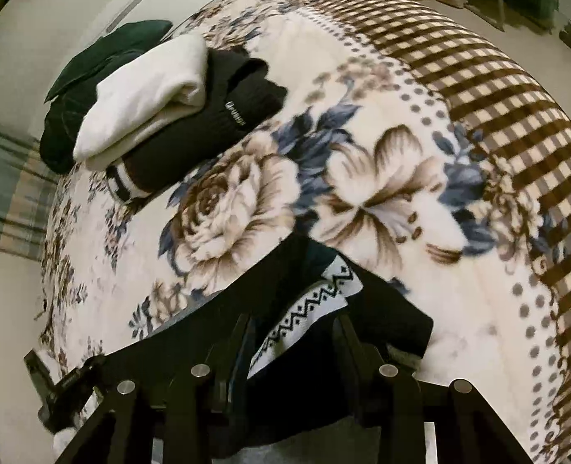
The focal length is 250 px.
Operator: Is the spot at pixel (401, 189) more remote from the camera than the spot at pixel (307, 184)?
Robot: No
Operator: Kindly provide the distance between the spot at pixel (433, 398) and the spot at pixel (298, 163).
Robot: Roughly 0.247m
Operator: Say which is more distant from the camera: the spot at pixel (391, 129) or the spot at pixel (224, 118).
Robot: The spot at pixel (224, 118)
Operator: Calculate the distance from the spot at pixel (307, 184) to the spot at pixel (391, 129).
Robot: Roughly 0.105m
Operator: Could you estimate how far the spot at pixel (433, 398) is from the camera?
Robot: Roughly 0.059m
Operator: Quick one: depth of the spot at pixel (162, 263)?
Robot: Roughly 0.340m
